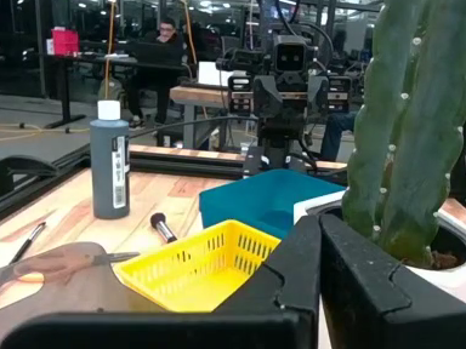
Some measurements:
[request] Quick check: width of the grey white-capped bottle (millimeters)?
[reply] 49 mm
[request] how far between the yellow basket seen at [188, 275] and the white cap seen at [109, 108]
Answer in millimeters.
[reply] 269 mm
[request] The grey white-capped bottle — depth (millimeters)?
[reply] 533 mm
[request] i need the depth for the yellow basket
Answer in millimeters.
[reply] 411 mm
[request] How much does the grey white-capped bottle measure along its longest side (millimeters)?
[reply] 164 mm
